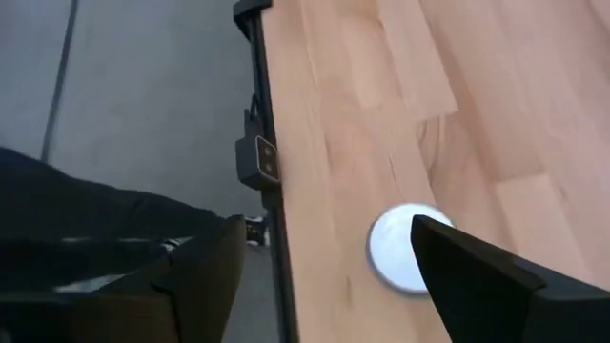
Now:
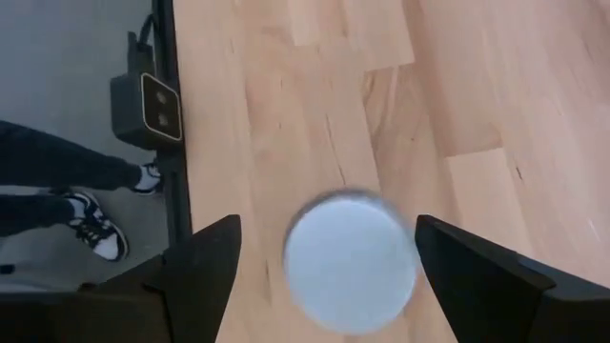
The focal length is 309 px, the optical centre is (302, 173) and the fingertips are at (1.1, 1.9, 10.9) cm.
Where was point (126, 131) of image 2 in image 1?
[247, 175]
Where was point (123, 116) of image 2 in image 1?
[244, 166]
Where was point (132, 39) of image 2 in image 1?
[247, 114]
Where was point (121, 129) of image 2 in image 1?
[243, 174]
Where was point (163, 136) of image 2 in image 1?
[269, 178]
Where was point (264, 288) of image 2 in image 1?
[346, 293]
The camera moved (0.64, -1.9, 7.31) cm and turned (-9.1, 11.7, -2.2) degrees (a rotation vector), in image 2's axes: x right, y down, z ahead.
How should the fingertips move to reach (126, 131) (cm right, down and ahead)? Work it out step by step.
In image 1: (247, 175)
Lens distortion: small
With the camera's turn undone = (247, 175) rotated by (9.1, -11.7, 2.2) degrees = (178, 120)
Disparity in x = 178 - 126 = 52 px
Pixels from centre = 178 - 302 = -124 px
Depth = (focal length * move right - pixels from centre * move ahead) / disparity = (309 * 0.64 - (-124) * 7.31) / 52 = (197.76 - (-906.44)) / 52 = 1104.2 / 52 = 21.2 cm
Right of the camera ≈ -12.2 cm
Down from the camera ≈ -3.0 cm
Offset = (right, down, depth) - fingertips = (-12.2, -3.0, 21.2) - (1.1, 1.9, 10.9) = (-13.3, -4.9, 10.3) cm
Would closing now pinch that exact spot? no
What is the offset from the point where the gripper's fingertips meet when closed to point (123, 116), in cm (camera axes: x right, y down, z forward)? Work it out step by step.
In image 1: (244, 166)
Lens distortion: small
With the camera's turn undone = (244, 166) rotated by (9.1, -11.7, 2.2) degrees = (175, 110)
Disparity in x = 175 - 123 = 52 px
Pixels from centre = 175 - 302 = -127 px
Depth = (focal length * move right - pixels from centre * move ahead) / disparity = (309 * 0.64 - (-127) * 7.31) / 52 = (197.76 - (-928.37)) / 52 = 1126.13 / 52 = 21.7 cm
Right of the camera ≈ -12.7 cm
Down from the camera ≈ -4.1 cm
Offset = (right, down, depth) - fingertips = (-12.7, -4.1, 21.7) - (1.1, 1.9, 10.9) = (-13.8, -6.0, 10.8) cm
Would closing now pinch that exact spot? no
